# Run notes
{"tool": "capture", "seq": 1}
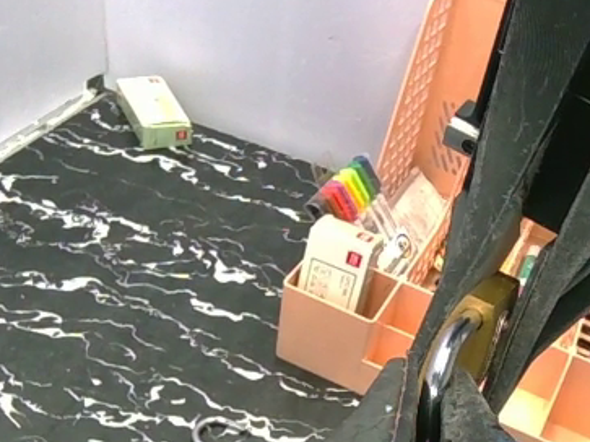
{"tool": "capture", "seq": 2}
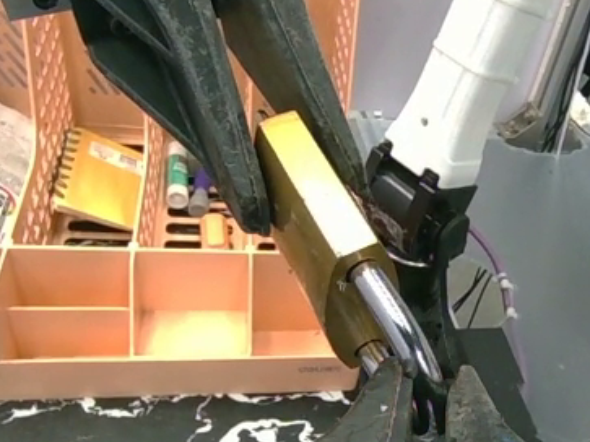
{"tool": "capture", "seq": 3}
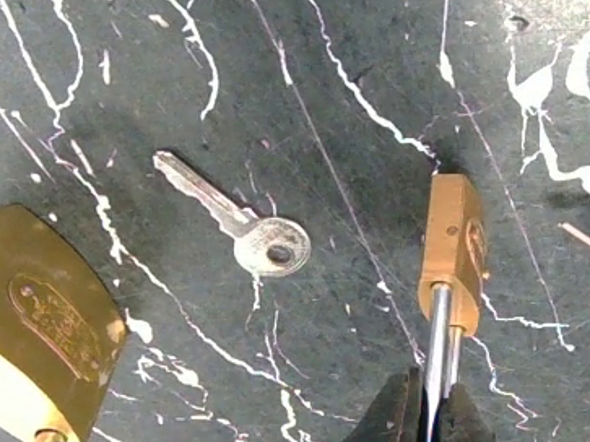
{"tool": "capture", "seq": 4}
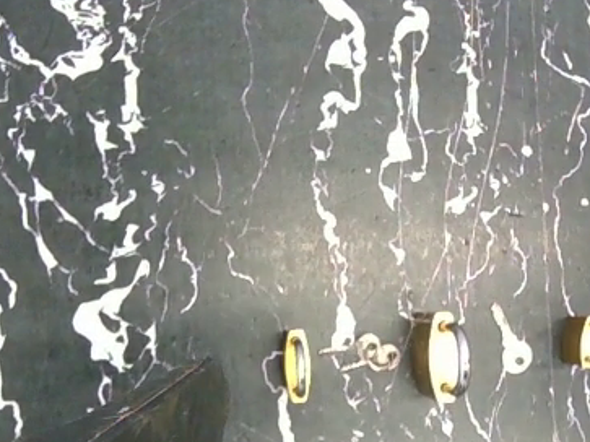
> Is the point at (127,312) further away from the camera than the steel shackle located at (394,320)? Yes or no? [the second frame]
yes
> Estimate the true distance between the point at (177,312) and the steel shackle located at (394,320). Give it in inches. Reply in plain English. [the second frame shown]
Estimated: 17.3 in.
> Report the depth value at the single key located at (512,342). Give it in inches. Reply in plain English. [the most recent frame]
That's 15.8 in.
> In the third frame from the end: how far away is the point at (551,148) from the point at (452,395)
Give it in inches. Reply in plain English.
Around 31.4 in.
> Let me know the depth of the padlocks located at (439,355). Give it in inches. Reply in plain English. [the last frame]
I'd say 14.1 in.
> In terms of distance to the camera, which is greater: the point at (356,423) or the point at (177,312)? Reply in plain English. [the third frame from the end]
The point at (177,312) is the more distant one.
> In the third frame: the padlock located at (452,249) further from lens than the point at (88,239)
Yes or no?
no
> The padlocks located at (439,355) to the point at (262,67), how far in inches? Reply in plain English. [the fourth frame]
My estimate is 7.3 in.
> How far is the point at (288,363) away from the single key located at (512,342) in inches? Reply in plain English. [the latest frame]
That's roughly 5.4 in.
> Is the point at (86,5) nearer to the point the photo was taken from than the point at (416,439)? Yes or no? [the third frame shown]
no
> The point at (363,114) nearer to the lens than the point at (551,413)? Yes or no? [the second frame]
no
